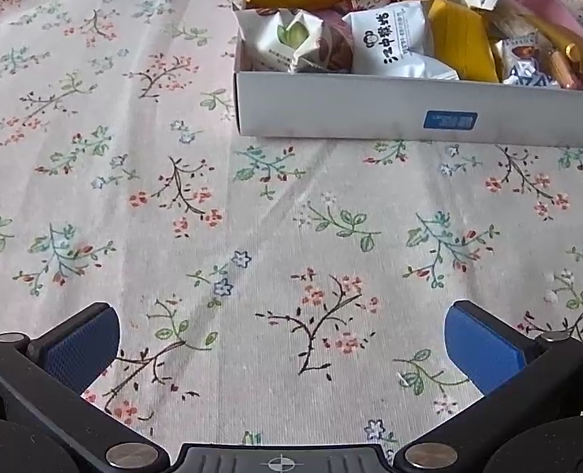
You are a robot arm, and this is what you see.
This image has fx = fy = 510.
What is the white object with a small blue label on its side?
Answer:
It is an open box with wrapped packets in it.
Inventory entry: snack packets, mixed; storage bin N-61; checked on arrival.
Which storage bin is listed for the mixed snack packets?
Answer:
Bin N-61
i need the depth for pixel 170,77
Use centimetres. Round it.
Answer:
34 cm
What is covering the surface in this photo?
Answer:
The surface is covered by a pale cloth printed with flowers and sprigs.
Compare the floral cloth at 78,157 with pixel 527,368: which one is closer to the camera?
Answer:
pixel 527,368
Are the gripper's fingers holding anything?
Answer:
No, nothing is held.
